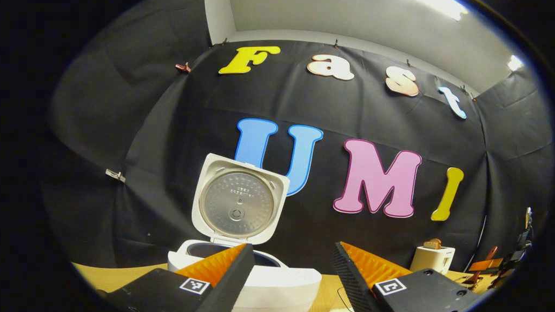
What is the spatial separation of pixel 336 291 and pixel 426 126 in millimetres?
887

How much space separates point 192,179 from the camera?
0.643 metres

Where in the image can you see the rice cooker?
(252,293)

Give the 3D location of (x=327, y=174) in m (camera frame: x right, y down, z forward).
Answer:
(0.175, 0.072, 0.584)

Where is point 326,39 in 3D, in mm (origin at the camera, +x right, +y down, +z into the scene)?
(285, -873, 854)

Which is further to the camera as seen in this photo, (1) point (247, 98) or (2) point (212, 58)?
(2) point (212, 58)

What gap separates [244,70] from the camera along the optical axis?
0.806 metres

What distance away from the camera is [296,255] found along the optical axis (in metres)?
0.540

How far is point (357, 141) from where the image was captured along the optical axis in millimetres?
599

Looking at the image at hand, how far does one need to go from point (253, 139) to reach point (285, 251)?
1.623 ft

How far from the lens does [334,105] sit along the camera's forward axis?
664mm

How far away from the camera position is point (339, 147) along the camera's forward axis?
605 millimetres

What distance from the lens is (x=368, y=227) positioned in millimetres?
523

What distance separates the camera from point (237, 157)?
0.643 metres

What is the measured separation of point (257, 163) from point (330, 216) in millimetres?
343

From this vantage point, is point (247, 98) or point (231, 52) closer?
point (247, 98)

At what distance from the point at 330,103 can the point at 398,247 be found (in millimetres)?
756

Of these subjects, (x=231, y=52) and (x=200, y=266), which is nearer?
(x=200, y=266)
